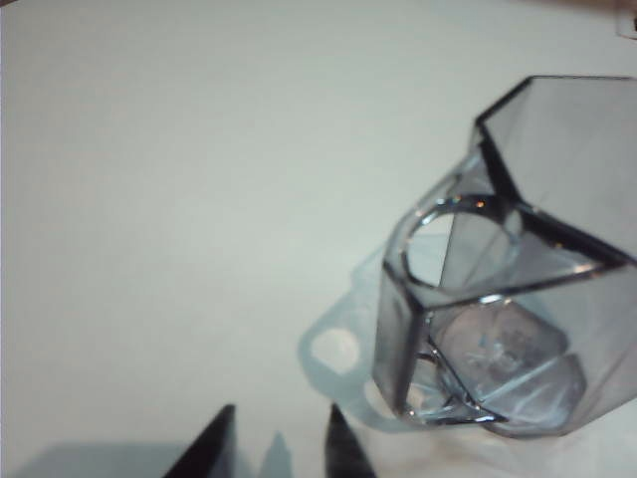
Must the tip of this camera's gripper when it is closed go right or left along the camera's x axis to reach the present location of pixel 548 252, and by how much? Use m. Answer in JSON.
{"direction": "right", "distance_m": 0.054}

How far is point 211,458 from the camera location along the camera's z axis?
0.078 meters

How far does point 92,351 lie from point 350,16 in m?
0.359

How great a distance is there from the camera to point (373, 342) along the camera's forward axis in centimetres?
18.8

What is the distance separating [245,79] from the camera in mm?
331

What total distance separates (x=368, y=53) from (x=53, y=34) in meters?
0.257

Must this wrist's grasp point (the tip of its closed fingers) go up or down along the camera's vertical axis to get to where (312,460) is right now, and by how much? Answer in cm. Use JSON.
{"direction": "down", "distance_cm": 3.8}

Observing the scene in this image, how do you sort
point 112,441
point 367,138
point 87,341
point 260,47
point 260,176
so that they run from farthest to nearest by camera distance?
1. point 260,47
2. point 367,138
3. point 260,176
4. point 87,341
5. point 112,441

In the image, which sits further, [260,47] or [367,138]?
[260,47]

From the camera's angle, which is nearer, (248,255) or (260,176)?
(248,255)

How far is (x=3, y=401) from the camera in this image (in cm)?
16.5

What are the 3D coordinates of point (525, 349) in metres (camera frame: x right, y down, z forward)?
(0.082, 0.045, 0.188)

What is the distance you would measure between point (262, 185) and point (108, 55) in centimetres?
19.6

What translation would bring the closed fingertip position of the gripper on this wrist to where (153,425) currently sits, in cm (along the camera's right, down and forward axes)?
(-5.3, 2.8, 6.7)

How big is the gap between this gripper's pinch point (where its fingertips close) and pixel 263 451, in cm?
7.3

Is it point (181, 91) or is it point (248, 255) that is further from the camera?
point (181, 91)

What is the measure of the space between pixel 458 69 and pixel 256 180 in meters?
0.199

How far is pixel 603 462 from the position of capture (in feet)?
0.523

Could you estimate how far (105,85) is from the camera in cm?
31.7

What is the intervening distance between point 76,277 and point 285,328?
3.88 inches

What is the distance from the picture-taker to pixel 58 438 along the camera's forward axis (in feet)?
0.517

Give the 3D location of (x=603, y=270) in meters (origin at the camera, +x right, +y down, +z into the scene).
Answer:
(0.054, 0.006, 0.088)

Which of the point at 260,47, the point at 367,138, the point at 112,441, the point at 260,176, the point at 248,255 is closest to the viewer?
the point at 112,441

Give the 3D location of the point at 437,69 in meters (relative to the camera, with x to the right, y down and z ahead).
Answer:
(0.086, -0.133, 0.352)

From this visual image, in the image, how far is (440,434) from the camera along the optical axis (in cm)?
16.4

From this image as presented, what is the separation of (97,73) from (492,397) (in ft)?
1.082

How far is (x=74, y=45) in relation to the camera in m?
0.357
